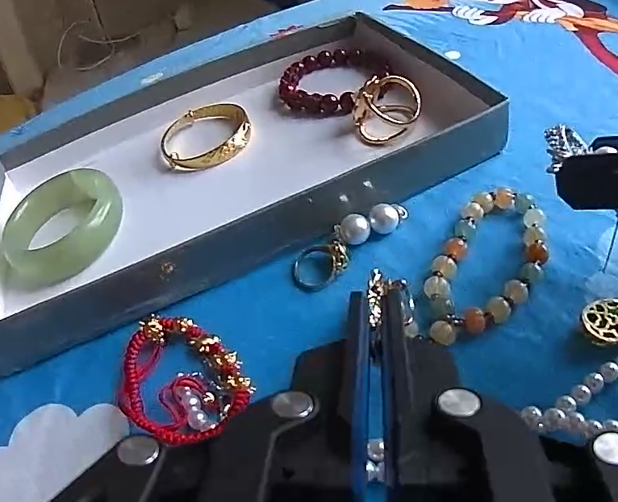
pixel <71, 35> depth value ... 0.921 m.
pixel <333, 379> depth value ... 0.093 m.
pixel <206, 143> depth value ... 0.305 m.
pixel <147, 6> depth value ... 0.999 m.
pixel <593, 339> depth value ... 0.160 m.
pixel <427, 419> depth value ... 0.080 m.
